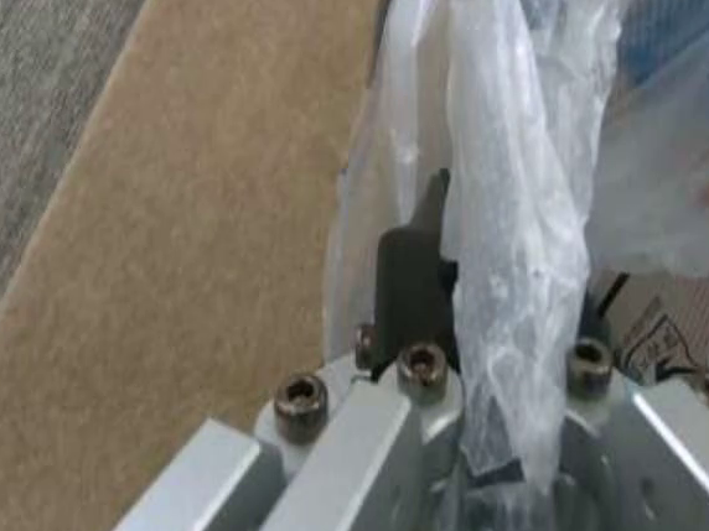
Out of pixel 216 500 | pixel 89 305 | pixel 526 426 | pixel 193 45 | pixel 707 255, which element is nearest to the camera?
pixel 216 500

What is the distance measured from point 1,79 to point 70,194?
102mm

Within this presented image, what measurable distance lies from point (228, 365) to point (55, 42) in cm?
25.3

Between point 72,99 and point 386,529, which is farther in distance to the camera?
point 72,99

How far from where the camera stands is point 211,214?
1.492 ft

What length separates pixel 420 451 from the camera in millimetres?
94

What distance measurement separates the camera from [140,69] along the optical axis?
488mm

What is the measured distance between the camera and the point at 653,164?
0.694 feet

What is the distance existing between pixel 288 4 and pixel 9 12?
8.84 inches

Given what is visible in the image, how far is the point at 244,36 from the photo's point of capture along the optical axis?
0.505 metres

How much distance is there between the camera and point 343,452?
0.081 metres

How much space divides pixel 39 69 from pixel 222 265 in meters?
0.198

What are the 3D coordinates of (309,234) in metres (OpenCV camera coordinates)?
(-0.033, -0.018, 0.456)

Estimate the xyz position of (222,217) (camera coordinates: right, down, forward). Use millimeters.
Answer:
(-97, -28, 455)

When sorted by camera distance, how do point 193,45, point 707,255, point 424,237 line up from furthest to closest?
point 193,45, point 707,255, point 424,237

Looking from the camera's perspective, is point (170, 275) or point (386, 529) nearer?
point (386, 529)

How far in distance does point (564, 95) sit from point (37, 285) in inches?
16.27

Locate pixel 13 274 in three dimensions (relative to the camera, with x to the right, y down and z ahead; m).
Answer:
(-0.236, 0.004, 0.436)

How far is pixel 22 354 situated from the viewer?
1.357ft

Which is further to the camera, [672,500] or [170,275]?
[170,275]

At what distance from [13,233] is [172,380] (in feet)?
0.476

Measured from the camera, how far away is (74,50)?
49.5 centimetres

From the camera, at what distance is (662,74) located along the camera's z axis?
0.194m
